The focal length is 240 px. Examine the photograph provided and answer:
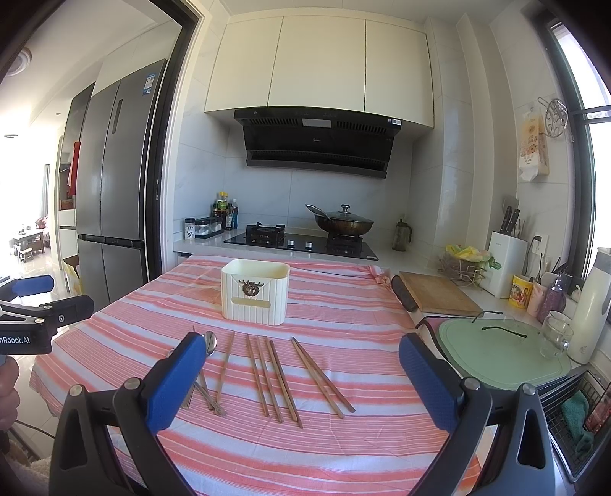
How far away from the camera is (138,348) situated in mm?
384

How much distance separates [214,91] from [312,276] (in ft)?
3.858

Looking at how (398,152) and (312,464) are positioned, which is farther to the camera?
(398,152)

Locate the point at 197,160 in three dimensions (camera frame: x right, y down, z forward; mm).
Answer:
(-583, -579, 1138)

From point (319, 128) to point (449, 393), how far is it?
54.37 inches

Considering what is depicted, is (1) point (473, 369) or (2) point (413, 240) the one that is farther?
(2) point (413, 240)

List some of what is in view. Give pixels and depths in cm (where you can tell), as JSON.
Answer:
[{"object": "green lidded pan", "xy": [500, 350]}, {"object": "pink striped tablecloth", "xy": [343, 305], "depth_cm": 70.0}, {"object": "wooden cutting board", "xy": [438, 292], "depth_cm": 65.7}, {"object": "cream ribbed utensil holder", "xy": [254, 292], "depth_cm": 53.8}]

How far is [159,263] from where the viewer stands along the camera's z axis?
1019mm

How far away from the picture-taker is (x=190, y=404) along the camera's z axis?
291mm

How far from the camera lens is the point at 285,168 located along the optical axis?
1.459 meters

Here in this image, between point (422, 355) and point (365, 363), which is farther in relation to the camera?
point (365, 363)

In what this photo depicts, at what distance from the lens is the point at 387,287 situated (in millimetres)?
874

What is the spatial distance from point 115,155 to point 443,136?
173.7cm

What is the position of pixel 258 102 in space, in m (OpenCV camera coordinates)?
(-0.227, -0.853, 1.013)

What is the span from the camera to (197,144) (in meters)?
1.089

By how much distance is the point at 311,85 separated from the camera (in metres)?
0.958

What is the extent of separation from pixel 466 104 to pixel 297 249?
1.189m

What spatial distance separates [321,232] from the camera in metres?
1.528
